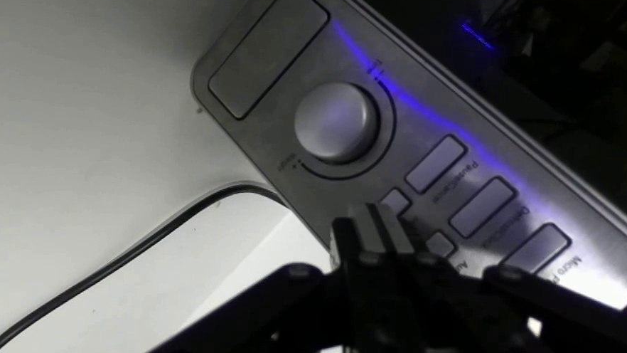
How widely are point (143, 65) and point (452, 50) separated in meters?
0.134

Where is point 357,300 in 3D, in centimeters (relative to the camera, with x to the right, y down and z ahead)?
(0.9, 2.6, 10.4)

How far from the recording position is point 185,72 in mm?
241

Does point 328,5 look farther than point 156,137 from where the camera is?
No

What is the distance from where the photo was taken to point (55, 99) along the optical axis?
0.197m

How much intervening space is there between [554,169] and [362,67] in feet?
0.252

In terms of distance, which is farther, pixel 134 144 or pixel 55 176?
pixel 134 144

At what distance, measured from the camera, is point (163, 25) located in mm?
209

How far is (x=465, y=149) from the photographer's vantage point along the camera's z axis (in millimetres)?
177

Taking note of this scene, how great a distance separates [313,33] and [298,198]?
0.226ft

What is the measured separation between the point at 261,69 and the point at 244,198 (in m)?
0.211

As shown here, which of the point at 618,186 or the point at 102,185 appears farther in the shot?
the point at 102,185

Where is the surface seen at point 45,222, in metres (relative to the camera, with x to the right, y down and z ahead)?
(-0.144, 0.025, 0.250)

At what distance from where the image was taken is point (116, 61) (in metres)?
0.205

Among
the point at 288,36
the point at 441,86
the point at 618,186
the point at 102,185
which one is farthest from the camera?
the point at 102,185

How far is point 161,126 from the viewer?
0.260 metres

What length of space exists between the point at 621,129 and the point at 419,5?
0.080 metres

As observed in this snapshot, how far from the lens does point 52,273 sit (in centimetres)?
29.2

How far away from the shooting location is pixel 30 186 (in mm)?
224

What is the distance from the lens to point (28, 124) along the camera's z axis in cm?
19.7

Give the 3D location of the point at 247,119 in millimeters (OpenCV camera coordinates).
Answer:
(-29, -25, 211)

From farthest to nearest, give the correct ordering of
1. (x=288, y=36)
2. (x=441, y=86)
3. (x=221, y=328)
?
(x=288, y=36), (x=441, y=86), (x=221, y=328)

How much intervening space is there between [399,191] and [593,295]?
6.8 cm
